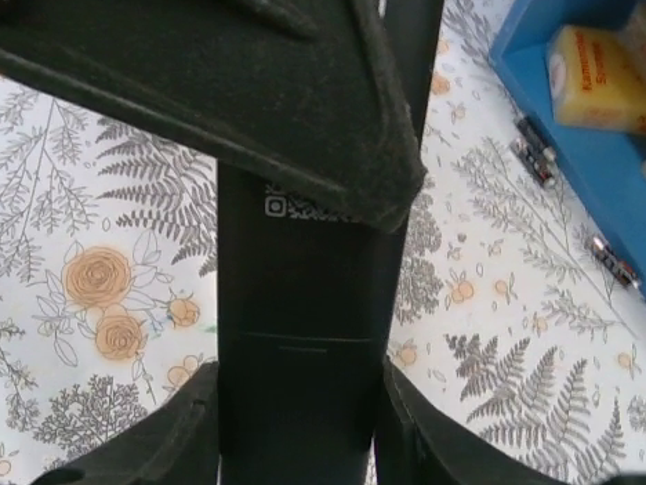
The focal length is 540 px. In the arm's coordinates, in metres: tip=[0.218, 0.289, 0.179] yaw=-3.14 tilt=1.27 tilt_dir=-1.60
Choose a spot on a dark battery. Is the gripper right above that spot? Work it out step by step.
Dark battery: pixel (529, 130)
Spot straight below the gripper: (301, 375)
Error right in the image ≈ 0.172 m
Error up in the image ≈ 0.225 m
Image right, in the arm's axes = (cos(yaw), sin(yaw)) = (cos(-3.14), sin(-3.14)) = (-1.000, -0.002)
Image up, in the arm's axes = (-sin(yaw), cos(yaw)) = (0.002, -1.000)
Move = error right · image right + error up · image up = 0.172 · (-1.000, -0.002) + 0.225 · (0.002, -1.000) = (-0.172, -0.225) m
New position = tip + move = (0.218, 0.289) + (-0.172, -0.225) = (0.046, 0.064) m
Distance to move = √((-0.172)² + (-0.225)²) = 0.283 m
Lined up (within 0.02 m)? 0.283 ≥ 0.02, so no
